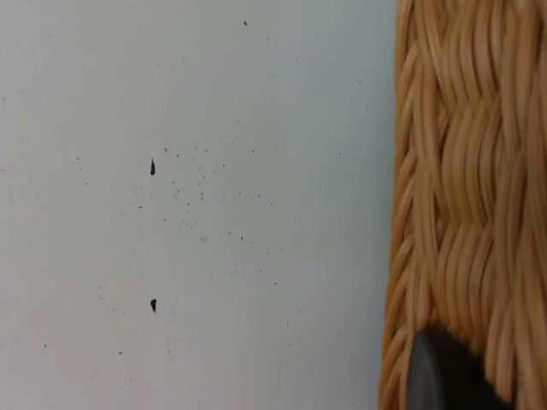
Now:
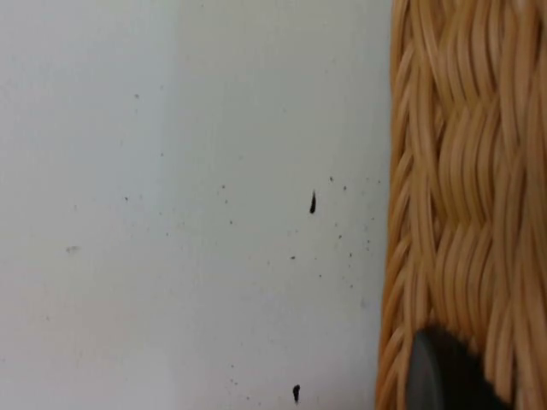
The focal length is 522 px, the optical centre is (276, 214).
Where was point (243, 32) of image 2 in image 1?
[83, 48]
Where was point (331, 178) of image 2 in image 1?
[165, 149]
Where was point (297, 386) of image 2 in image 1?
[154, 299]
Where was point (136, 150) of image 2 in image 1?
[7, 136]
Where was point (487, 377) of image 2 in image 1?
on the gripper
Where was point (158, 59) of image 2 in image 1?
[19, 71]
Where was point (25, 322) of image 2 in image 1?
out of view
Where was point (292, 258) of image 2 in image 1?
[140, 207]
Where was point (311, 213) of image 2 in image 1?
[152, 174]
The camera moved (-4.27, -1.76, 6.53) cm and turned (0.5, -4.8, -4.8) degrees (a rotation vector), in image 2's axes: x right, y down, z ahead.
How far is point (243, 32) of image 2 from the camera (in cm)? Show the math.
In image 1: (83, 48)
Lens distortion: small
Without the rotation = (83, 48) rotated by (-0.5, 4.8, 4.8) degrees = (146, 44)
Disparity in x = 146 - 243 = -97 px
Pixels from centre = 146 - 276 = -130 px
Depth = (focal length * move right - pixels from centre * move ahead) / disparity = (522 * (-4.27) - (-130) * 6.53) / (-97) = (-2228.94 - (-848.9)) / (-97) = -1380.04 / (-97) = 14.2 cm
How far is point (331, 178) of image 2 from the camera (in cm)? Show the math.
In image 1: (165, 149)
Lens distortion: small
Without the rotation = (165, 149) rotated by (-0.5, 4.8, 4.8) degrees = (216, 147)
Disparity in x = 216 - 331 = -115 px
Pixels from centre = 216 - 276 = -60 px
Depth = (focal length * move right - pixels from centre * move ahead) / disparity = (522 * (-4.27) - (-60) * 6.53) / (-115) = (-2228.94 - (-391.8)) / (-115) = -1837.14 / (-115) = 16.0 cm
